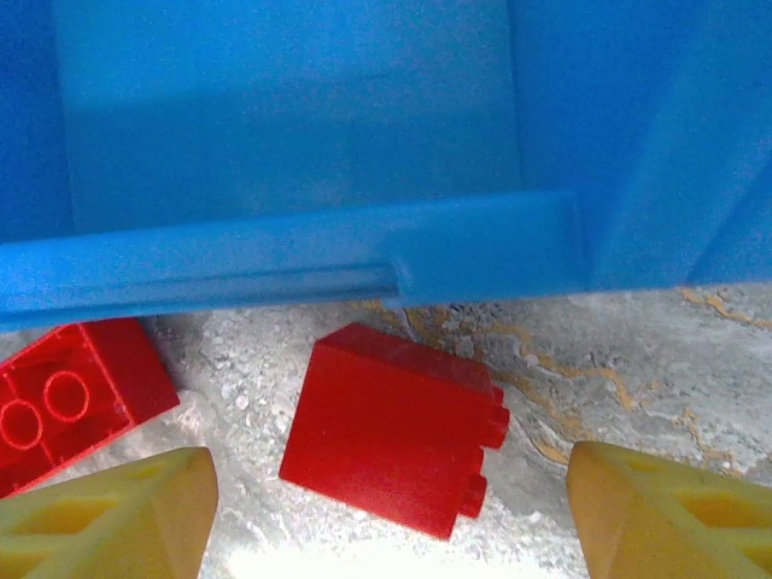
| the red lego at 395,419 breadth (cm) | 4 |
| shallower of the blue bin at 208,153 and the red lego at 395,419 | red lego |
